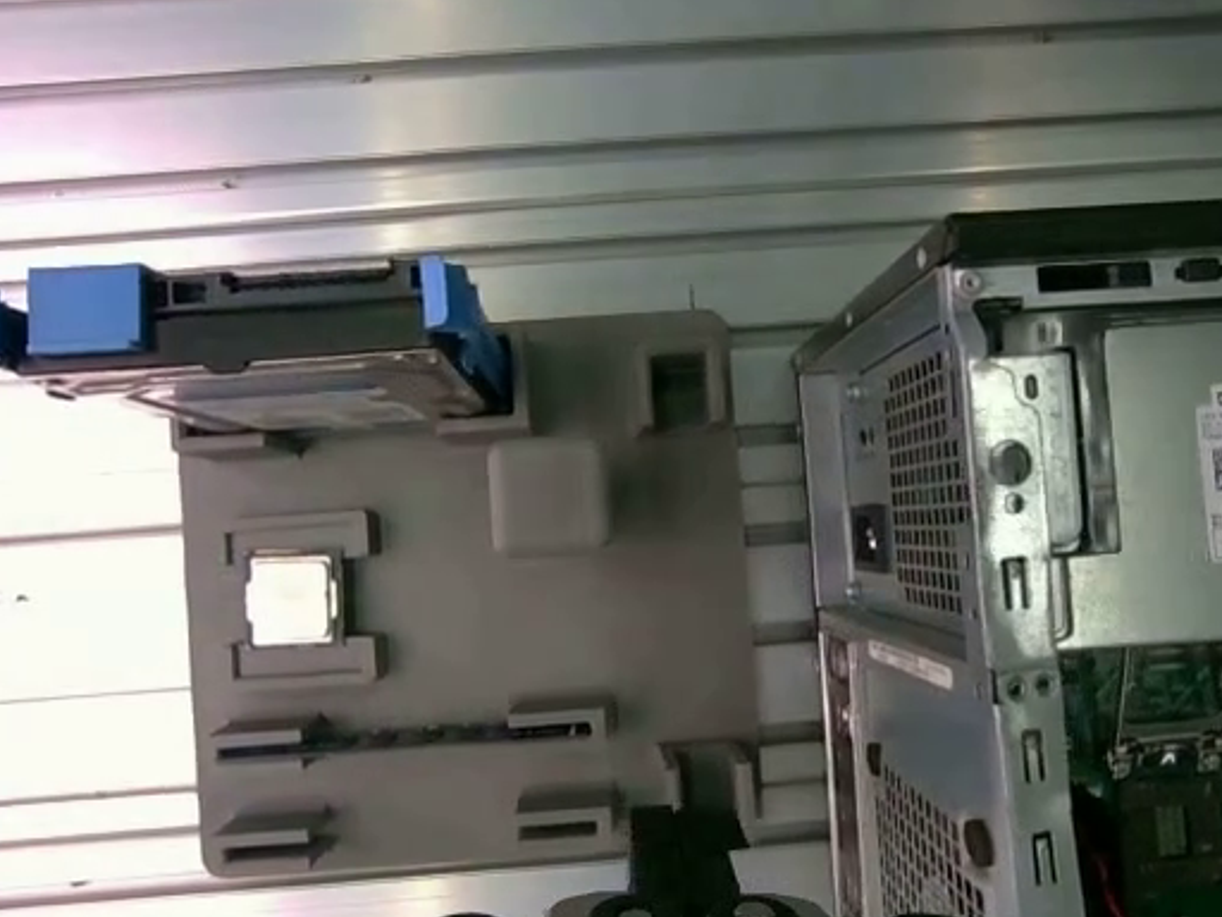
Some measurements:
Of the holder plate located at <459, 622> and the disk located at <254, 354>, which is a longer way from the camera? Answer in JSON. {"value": "holder plate"}
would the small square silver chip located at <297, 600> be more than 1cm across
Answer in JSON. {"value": true}
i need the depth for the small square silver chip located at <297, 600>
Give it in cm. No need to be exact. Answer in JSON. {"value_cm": 35}
